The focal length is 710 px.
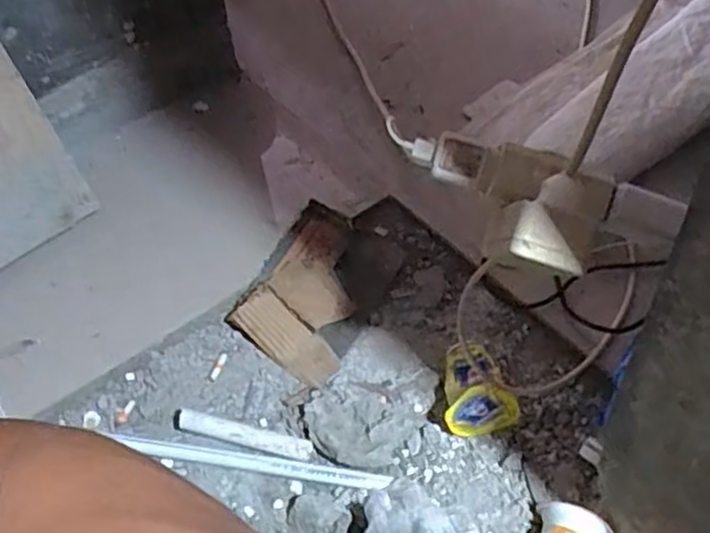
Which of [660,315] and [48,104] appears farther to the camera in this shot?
[48,104]

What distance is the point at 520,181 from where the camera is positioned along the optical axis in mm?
549

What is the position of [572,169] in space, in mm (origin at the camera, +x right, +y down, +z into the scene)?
(151, -67, 494)

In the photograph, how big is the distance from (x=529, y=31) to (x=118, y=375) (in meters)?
0.911

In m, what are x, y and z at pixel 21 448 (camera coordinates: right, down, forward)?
(-0.146, 0.080, 0.312)

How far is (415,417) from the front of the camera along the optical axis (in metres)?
0.753

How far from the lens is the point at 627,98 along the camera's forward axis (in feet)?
2.892

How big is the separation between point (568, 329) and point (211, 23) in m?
0.659

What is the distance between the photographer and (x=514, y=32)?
126.6cm

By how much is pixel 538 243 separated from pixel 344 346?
392mm

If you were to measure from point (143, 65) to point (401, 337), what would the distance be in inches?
23.21

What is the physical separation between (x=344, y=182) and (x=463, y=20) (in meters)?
0.501

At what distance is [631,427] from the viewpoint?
21.25 inches

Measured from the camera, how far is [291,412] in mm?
766

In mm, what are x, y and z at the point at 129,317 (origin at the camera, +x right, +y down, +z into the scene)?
(-274, 61, 862)

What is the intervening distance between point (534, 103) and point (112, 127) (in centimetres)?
62.2

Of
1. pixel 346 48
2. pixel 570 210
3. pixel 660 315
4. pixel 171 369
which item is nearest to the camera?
pixel 660 315

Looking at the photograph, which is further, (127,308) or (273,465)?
(127,308)

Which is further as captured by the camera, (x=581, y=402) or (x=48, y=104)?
(x=48, y=104)

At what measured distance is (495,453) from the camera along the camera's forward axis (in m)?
0.736

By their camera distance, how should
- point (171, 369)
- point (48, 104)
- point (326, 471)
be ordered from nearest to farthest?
1. point (326, 471)
2. point (171, 369)
3. point (48, 104)

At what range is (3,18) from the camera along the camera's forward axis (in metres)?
1.016

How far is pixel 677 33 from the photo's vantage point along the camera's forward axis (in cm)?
100.4
